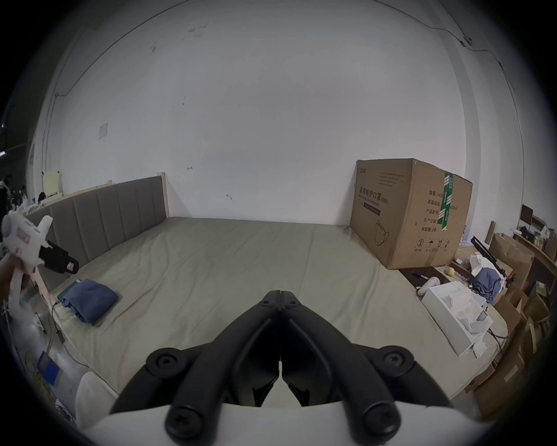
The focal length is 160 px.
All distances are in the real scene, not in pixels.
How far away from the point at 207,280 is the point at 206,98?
1.253m

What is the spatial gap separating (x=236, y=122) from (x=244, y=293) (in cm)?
108.7

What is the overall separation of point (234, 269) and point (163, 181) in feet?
3.479

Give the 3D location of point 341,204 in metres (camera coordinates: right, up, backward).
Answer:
(0.465, 0.141, -1.162)

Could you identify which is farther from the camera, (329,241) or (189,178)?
(189,178)

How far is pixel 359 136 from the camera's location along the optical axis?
3.248ft

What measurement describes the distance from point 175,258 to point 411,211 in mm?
1035

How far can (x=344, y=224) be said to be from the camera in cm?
120.7

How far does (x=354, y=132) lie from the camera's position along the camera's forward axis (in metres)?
0.984

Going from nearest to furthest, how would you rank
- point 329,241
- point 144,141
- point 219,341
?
point 219,341 → point 329,241 → point 144,141

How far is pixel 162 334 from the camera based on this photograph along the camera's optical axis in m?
0.291

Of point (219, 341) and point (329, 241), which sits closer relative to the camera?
point (219, 341)

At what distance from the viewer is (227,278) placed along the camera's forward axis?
21.87 inches

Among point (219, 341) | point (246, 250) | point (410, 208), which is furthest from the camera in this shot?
point (246, 250)

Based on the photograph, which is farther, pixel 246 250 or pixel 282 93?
pixel 282 93

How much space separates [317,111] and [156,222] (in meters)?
1.447

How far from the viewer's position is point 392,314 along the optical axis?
0.381 metres

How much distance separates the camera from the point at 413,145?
3.070 feet

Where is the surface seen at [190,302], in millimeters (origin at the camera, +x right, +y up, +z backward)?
(-267, -240, -420)

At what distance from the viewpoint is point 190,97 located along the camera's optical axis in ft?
3.056

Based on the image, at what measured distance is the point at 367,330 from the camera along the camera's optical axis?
1.122ft

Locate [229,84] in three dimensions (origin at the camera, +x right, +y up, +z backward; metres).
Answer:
(-0.359, 1.023, -0.904)

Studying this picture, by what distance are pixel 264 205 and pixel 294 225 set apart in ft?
0.873
